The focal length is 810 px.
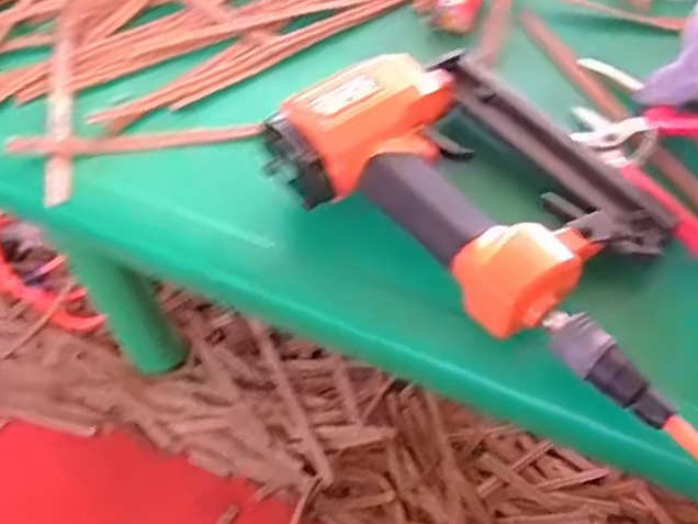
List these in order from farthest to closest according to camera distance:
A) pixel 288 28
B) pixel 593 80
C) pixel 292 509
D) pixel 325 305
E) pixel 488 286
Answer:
pixel 292 509
pixel 288 28
pixel 593 80
pixel 325 305
pixel 488 286

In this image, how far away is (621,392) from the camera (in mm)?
407

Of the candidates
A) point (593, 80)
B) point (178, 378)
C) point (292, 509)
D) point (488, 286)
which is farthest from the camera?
point (178, 378)

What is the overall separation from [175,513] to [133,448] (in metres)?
0.094

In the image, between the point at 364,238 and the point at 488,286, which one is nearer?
the point at 488,286

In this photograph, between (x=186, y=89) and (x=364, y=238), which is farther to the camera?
(x=186, y=89)

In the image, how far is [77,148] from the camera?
1.853 ft

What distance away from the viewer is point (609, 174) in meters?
0.494

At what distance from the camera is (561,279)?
44.1 cm

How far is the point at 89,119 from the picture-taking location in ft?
1.900

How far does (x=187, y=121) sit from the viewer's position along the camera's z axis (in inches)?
23.00

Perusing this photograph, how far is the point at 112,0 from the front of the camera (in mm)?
644

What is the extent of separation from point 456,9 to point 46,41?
0.990 feet

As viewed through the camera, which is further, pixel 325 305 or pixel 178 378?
pixel 178 378

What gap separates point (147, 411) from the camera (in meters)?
0.972

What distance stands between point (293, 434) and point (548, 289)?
0.544m

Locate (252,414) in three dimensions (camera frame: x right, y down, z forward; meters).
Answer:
(-0.106, 0.177, 0.939)

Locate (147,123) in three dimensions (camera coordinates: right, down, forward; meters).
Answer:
(-0.135, -0.093, 0.581)

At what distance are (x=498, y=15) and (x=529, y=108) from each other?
0.119 m

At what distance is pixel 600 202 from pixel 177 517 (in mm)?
628

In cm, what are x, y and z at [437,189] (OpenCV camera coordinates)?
(5.4, -4.2, 47.8)

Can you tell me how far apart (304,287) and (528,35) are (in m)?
0.257

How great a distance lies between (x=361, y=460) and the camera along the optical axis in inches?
35.68
